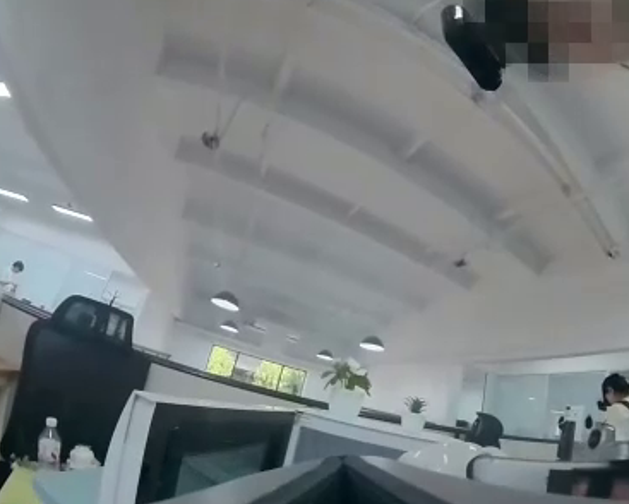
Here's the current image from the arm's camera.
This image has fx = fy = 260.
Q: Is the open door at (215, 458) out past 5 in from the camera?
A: Yep
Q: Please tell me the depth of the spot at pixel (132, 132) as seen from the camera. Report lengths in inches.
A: 106.3 in
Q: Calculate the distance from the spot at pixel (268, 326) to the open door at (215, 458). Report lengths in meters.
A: 5.710 m
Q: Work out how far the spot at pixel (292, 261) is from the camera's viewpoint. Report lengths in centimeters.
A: 483.1 cm
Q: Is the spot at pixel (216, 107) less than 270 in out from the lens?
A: Yep
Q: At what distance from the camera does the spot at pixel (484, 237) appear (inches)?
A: 124.5 in
